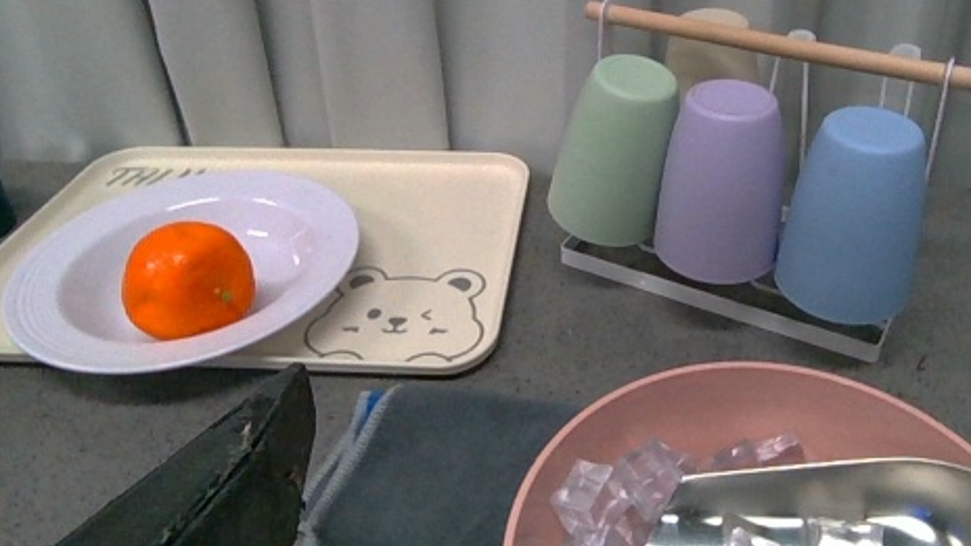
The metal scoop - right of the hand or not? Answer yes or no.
Yes.
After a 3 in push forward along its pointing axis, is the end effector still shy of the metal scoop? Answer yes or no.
Yes.
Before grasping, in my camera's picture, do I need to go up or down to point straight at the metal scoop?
To be aimed dead at the metal scoop, I should move in my camera view down.
